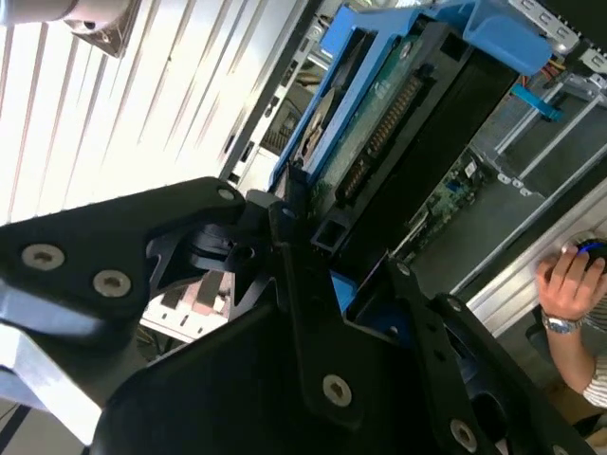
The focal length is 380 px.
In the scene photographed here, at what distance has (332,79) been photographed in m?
0.199

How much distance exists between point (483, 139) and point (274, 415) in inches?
18.61

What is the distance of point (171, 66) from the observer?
518 mm

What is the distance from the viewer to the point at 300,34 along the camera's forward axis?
0.340 m

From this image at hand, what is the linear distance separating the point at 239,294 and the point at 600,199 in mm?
705

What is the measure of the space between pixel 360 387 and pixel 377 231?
0.060 metres

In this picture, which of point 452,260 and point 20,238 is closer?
point 20,238

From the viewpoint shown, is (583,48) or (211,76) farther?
(211,76)

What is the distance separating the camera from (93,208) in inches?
3.32

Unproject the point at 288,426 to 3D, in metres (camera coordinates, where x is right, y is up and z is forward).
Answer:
(-0.002, -0.035, 0.064)

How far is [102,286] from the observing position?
0.069 m

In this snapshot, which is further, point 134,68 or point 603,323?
point 603,323

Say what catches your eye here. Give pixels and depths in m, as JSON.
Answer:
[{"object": "disk", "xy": [379, 124], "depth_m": 0.113}]

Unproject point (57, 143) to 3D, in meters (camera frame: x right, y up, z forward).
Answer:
(-0.382, 0.126, 0.580)

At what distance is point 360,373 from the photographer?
7.7 centimetres

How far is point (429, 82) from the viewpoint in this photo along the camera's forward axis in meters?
0.103

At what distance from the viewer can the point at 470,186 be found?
1.778 feet
